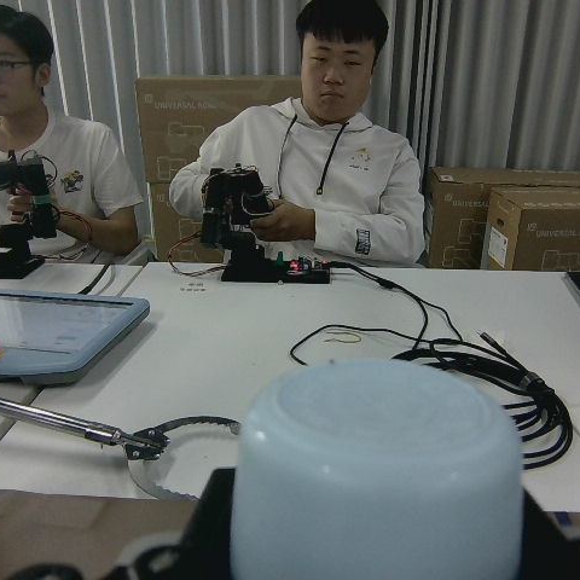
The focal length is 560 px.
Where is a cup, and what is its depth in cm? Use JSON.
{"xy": [375, 471], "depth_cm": 9.6}
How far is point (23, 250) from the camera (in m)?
1.041
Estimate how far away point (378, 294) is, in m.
0.973
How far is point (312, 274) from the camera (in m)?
1.021
